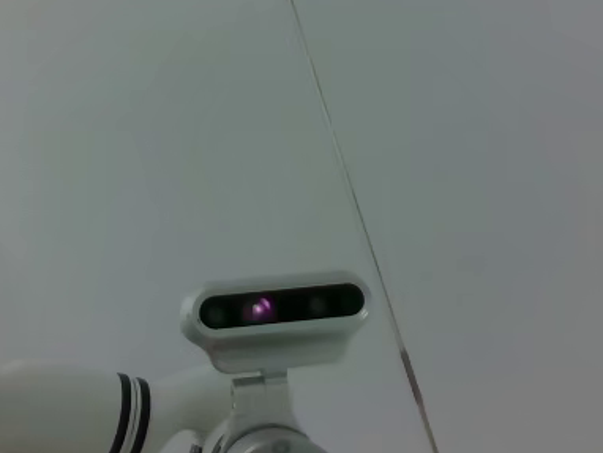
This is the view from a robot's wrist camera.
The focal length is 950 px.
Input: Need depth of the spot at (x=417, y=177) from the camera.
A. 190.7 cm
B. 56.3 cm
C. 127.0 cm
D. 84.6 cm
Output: D
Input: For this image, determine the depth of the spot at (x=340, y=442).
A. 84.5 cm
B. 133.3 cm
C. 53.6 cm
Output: A
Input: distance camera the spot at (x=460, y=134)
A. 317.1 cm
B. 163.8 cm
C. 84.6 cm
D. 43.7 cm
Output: C
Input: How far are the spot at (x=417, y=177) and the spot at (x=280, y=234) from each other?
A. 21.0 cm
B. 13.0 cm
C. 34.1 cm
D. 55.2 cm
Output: B
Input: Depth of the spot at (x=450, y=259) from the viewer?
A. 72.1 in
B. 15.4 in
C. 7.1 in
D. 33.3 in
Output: D
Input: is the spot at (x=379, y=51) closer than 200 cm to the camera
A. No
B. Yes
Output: B
